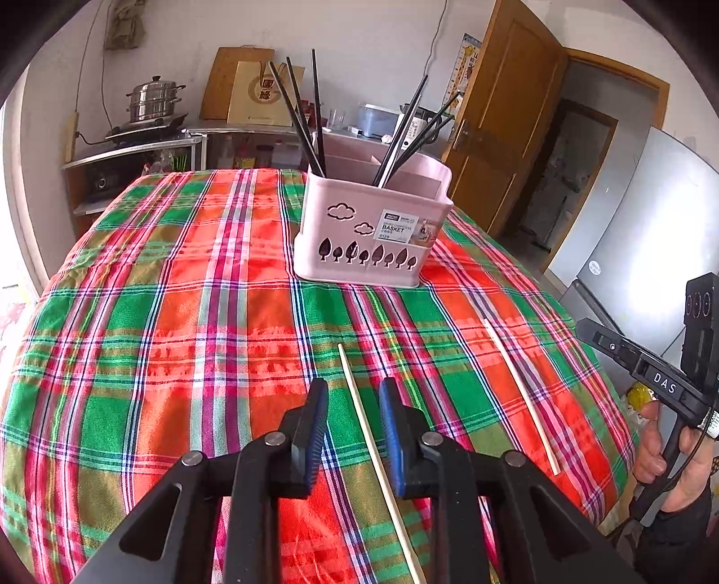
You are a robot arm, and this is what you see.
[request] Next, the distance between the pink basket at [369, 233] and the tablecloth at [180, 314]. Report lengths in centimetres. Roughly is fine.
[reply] 19
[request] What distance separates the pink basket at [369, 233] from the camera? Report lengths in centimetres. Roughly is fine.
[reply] 26
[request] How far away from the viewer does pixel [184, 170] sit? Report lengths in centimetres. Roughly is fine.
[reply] 88
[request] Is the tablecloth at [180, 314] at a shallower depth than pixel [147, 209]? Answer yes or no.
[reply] yes
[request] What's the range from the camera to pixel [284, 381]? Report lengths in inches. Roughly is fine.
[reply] 8
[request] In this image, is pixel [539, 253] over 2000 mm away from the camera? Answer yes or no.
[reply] yes
